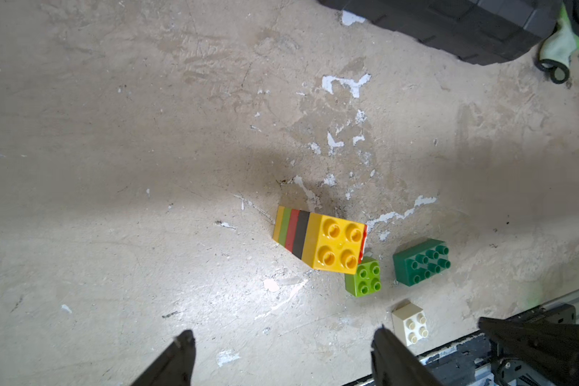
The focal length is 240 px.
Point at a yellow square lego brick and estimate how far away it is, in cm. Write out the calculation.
Position in the image: (333, 242)
Opposite edges: (328, 270), (337, 218)
Size in pixels = sqrt((337 - 328)^2 + (270 - 218)^2) = 53 px
Real size ≈ 3.0 cm
Distance from the camera = focal length * real size / size in pixels = 240 * 3.0 / 53 = 13.6 cm
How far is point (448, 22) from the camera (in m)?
0.23
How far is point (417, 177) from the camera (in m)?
0.29
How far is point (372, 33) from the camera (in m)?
0.26
